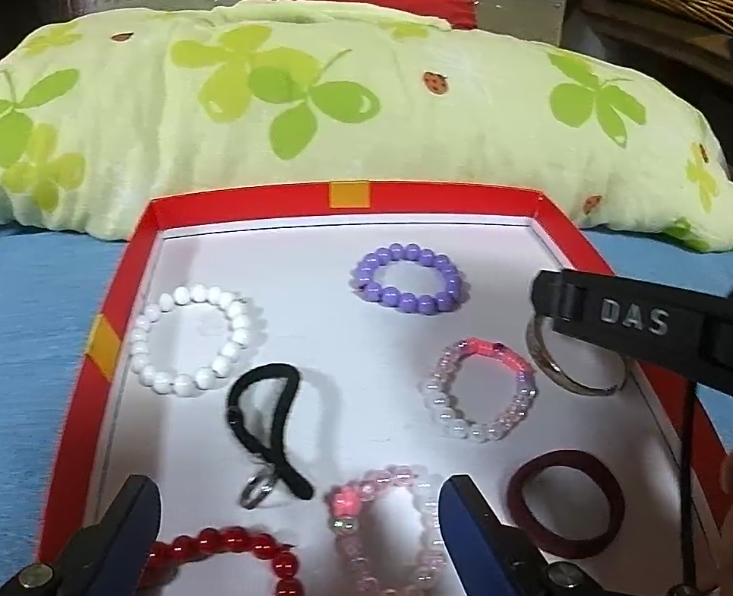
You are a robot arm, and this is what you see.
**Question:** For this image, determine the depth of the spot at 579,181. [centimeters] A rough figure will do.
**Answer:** ~31 cm

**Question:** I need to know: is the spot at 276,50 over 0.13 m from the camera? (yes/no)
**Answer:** yes

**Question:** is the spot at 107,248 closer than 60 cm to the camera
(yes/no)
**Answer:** yes

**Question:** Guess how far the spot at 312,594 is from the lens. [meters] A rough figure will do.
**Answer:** ~0.13 m

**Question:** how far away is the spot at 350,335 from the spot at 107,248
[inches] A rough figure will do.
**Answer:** ~7 in

